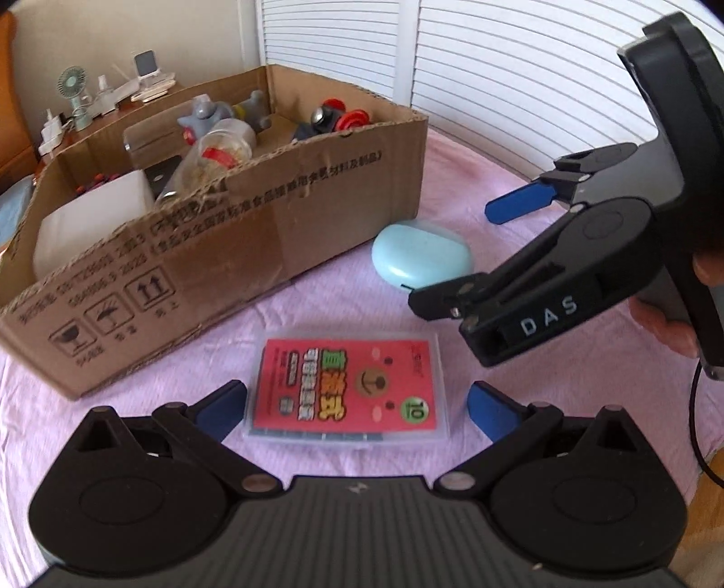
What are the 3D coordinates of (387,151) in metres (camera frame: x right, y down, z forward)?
(0.015, -0.079, 0.162)

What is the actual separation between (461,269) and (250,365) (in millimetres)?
122

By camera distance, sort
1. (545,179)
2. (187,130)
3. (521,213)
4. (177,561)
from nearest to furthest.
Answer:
1. (177,561)
2. (545,179)
3. (521,213)
4. (187,130)

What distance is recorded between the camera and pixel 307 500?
5.5cm

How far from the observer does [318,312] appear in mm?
182

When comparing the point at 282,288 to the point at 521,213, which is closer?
the point at 282,288

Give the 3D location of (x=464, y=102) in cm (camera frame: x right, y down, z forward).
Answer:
(17.6, -33.1, 46.5)

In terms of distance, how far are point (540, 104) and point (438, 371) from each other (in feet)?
1.420

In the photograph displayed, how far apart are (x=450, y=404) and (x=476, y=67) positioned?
1.660 feet

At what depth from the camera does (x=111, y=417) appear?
0.076 meters

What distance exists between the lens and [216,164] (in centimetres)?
17.3

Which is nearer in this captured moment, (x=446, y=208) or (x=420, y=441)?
(x=420, y=441)

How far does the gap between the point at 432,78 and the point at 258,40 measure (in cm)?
86.0

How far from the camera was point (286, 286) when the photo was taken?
0.188m

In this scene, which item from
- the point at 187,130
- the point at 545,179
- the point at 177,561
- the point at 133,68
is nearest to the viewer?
the point at 177,561

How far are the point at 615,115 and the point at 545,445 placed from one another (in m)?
0.433

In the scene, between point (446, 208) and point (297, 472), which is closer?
point (297, 472)

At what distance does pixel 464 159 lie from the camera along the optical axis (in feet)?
0.919

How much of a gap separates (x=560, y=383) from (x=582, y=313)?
0.079 metres

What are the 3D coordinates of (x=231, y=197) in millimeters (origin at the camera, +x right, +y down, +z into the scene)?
(-52, -44, 129)

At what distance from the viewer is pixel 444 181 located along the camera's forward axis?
0.863 feet

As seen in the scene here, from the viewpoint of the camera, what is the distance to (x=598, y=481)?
0.050 m

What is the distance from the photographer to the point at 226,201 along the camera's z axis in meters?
0.129
